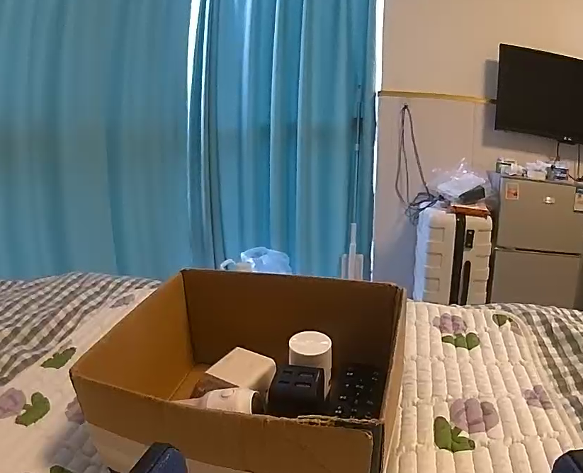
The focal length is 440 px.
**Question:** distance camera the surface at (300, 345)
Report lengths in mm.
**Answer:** Depth: 345 mm.

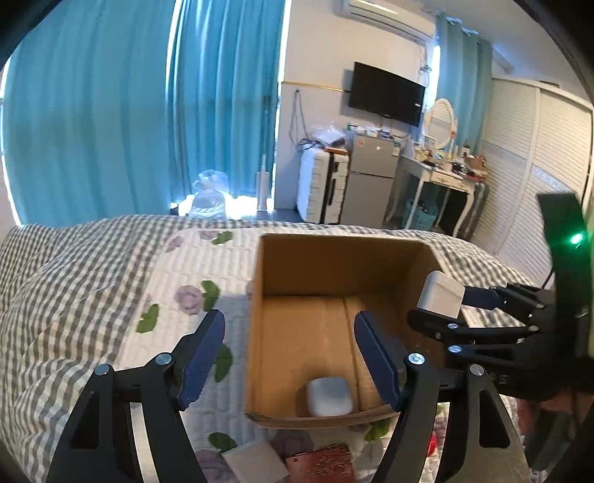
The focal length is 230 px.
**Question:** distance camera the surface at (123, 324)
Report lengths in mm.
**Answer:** Depth: 219 mm.

